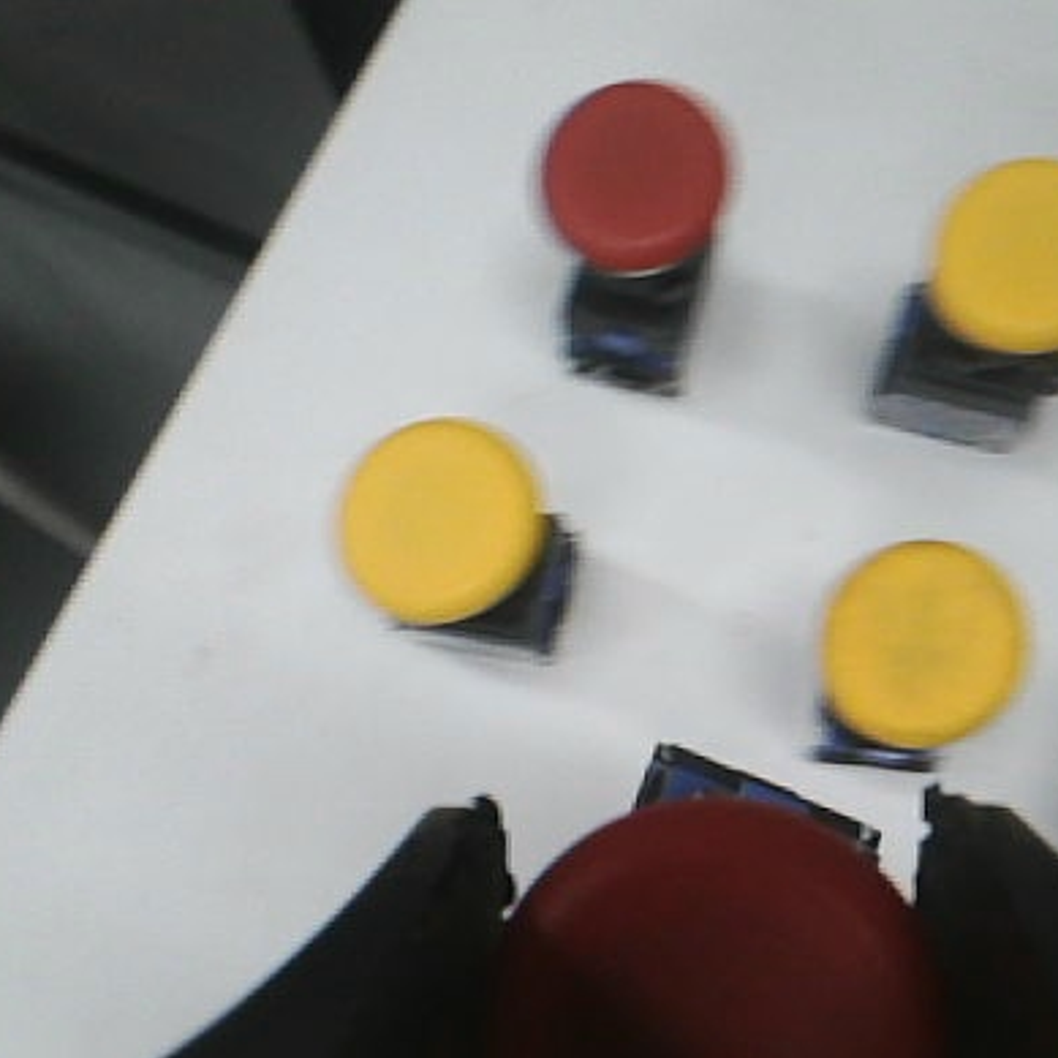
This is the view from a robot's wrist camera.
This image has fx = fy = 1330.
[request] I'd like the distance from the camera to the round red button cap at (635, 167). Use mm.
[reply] 255 mm.
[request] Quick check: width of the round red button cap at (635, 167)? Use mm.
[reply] 35 mm.
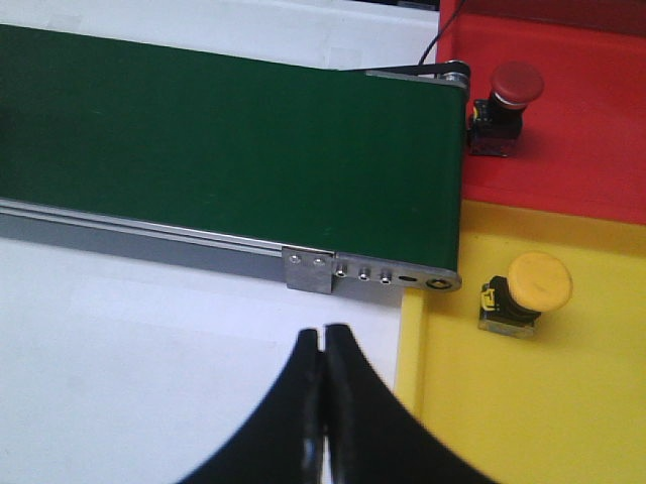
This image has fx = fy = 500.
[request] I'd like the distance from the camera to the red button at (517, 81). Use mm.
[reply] 364 mm.
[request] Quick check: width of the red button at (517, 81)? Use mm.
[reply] 36 mm.
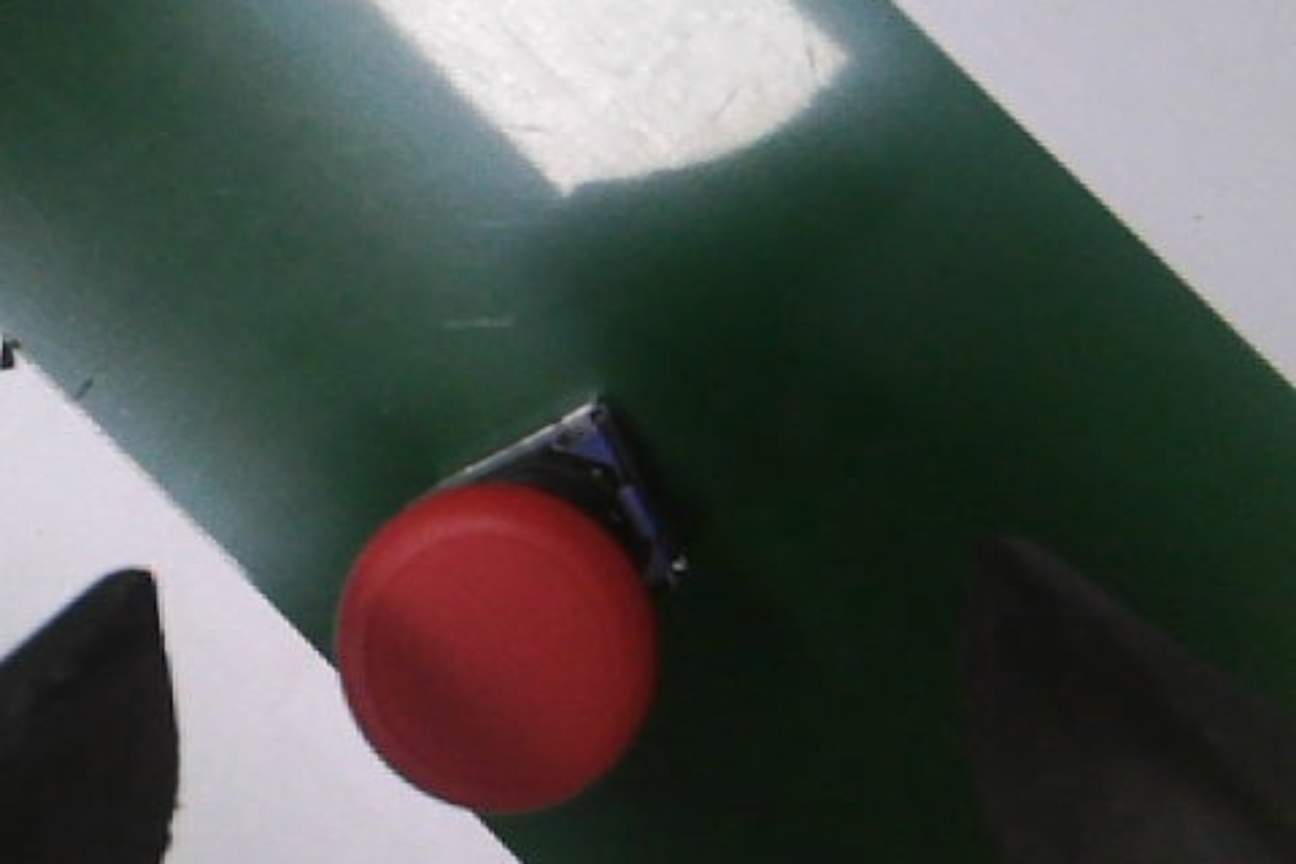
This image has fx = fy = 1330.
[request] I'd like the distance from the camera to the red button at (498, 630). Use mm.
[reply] 134 mm.
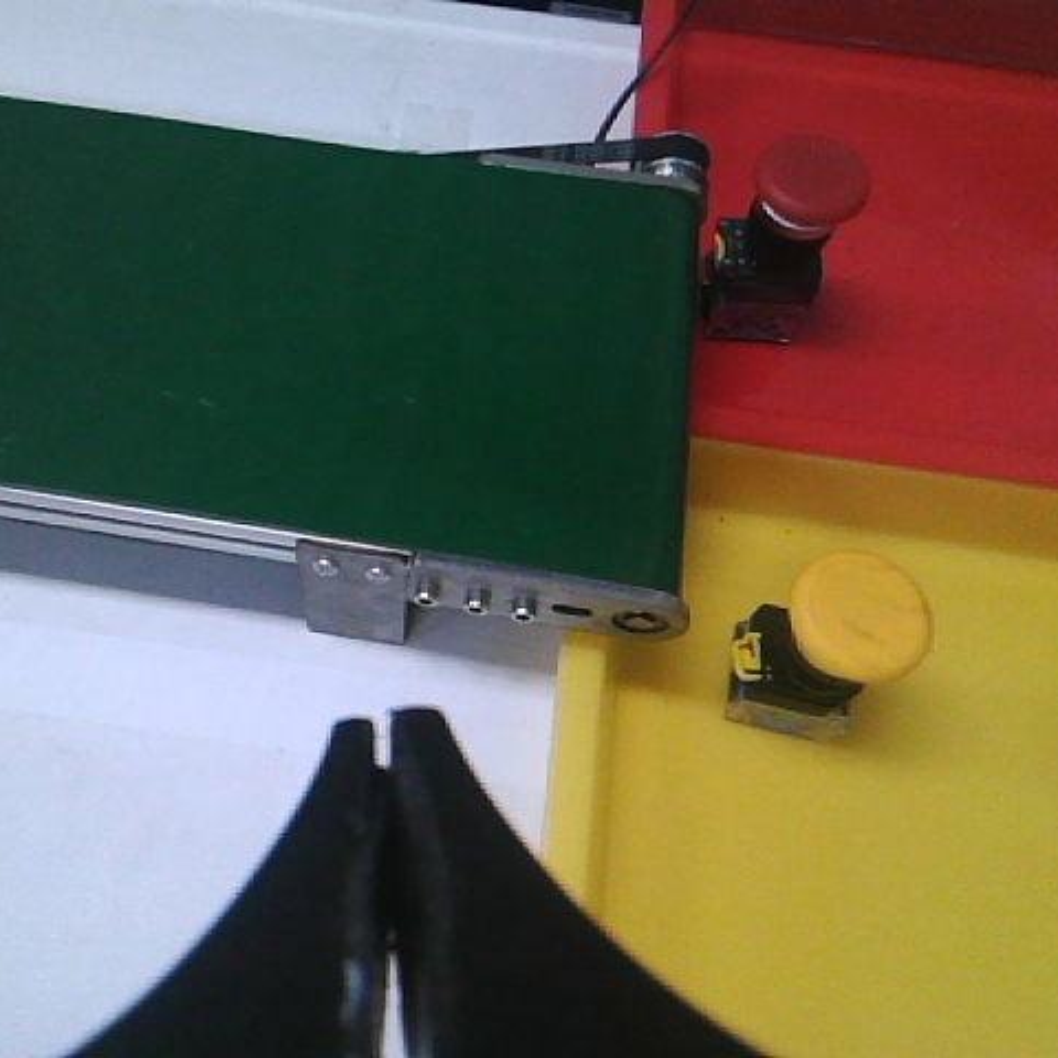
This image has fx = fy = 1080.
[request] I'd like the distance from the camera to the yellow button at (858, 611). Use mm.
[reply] 297 mm.
